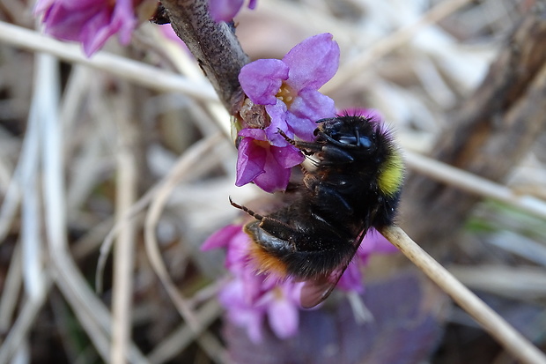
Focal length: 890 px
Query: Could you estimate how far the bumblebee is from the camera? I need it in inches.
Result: 3.6
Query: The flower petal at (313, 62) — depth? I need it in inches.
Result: 3.5
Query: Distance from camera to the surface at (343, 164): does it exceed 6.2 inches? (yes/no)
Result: no
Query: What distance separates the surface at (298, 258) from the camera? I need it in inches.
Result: 3.7
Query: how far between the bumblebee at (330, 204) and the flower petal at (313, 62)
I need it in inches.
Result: 0.6
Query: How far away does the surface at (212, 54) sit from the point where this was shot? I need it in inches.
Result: 3.3
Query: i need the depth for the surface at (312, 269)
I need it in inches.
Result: 3.8
